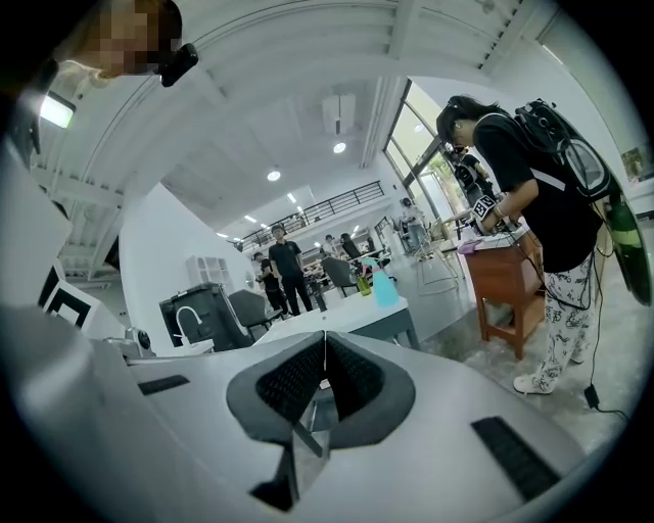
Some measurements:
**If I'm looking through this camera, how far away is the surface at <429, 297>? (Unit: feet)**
5 feet

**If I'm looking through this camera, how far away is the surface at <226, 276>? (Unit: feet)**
11 feet

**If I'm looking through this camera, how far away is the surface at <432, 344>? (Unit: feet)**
3 feet

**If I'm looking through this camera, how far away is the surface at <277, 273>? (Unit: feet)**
7 feet

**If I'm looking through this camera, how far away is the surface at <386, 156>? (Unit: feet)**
16 feet

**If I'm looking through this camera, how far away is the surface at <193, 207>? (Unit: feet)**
16 feet

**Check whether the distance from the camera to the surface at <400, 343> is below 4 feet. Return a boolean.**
True

